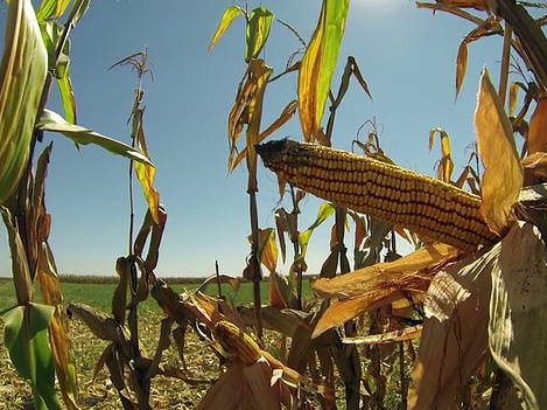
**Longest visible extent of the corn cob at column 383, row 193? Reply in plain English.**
20.3 cm or so.

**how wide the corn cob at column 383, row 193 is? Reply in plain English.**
roughly 4.2 cm

